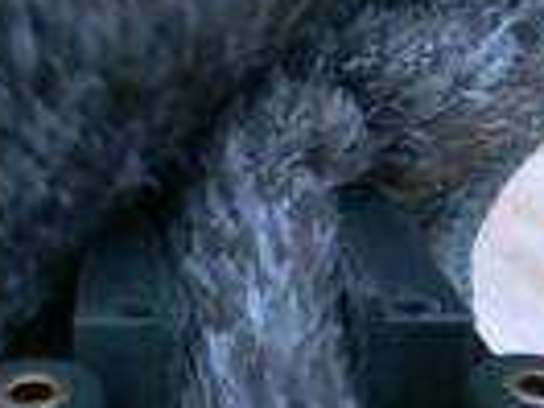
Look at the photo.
Which object has the greater depth, point (488, 274) or the cloth at (253, 121)?
Answer:
Point (488, 274)
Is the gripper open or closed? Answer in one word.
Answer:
Open
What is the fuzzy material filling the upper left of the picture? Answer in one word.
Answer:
Fur
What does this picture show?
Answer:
A close-up of shaggy, grey-brown fluffy material, with part of it between two dark gripper jaws and a pale surface at the right edge.
Work out how far point (253, 298) is from the camera's viewpoint. Use mm.
Answer:
About 81 mm
